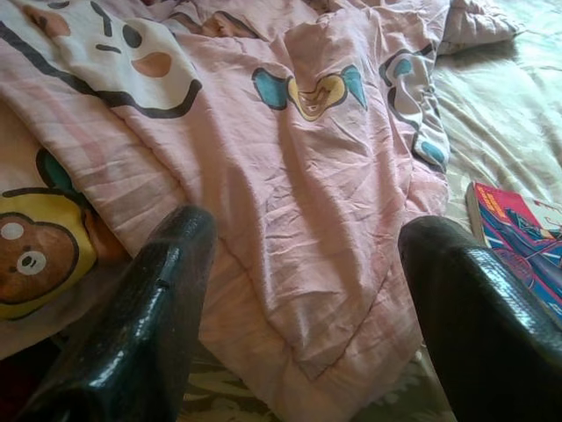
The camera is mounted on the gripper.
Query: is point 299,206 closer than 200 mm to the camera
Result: No
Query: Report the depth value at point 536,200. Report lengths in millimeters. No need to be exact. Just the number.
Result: 375
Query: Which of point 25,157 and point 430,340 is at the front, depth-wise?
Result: point 430,340
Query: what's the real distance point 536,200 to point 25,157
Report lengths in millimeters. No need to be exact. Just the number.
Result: 460
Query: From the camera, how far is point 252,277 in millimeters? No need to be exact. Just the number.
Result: 257
